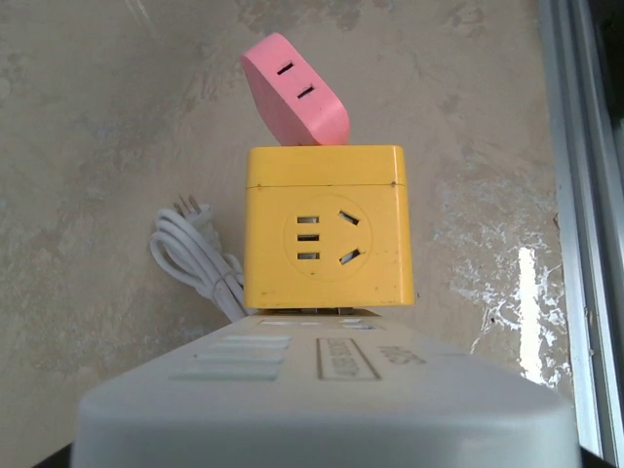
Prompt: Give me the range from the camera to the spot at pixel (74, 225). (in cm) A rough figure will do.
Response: 35 centimetres

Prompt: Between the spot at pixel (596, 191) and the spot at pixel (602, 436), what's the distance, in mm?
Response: 187 millimetres

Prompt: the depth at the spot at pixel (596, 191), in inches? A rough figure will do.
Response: 12 inches

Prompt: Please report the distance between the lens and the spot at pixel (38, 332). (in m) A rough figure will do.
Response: 0.31 metres

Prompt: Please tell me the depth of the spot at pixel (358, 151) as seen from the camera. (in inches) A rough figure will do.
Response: 5 inches

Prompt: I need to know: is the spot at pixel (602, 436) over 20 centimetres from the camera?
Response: Yes

